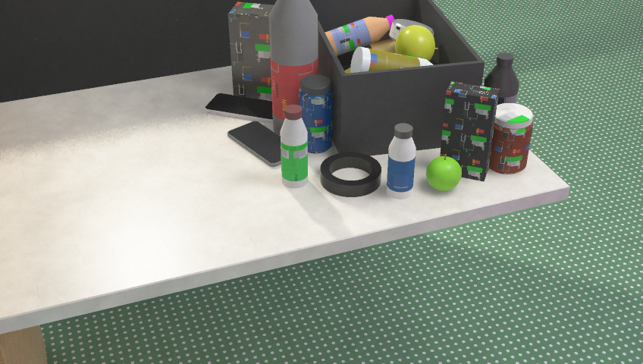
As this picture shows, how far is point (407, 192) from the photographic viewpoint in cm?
139.4

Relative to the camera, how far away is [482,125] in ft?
4.535

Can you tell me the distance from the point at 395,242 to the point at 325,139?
0.966 meters

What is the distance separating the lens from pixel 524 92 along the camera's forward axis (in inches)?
125.05

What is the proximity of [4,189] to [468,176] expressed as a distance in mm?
812

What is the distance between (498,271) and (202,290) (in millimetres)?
828

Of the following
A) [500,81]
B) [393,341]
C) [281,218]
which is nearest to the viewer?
[281,218]

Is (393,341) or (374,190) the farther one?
(393,341)

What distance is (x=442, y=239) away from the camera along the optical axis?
2420mm

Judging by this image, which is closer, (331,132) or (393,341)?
(331,132)

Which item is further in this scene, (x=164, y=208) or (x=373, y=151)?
(x=373, y=151)

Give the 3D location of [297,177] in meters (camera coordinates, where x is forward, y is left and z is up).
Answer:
(1.413, 0.041, 0.007)

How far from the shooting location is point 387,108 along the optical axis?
4.797ft

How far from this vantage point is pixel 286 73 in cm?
148.3

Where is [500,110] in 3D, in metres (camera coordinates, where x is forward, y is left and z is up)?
(1.432, -0.313, 0.126)

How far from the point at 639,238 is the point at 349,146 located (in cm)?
131.0

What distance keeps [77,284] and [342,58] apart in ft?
2.738

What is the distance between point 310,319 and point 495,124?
0.915 meters

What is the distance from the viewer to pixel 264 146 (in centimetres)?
152.3

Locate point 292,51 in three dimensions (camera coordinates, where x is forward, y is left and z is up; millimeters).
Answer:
(1457, 52, 232)

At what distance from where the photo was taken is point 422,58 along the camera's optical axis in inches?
59.06

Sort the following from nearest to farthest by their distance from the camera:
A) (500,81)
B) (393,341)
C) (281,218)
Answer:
(281,218), (500,81), (393,341)

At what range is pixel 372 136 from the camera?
1490 millimetres
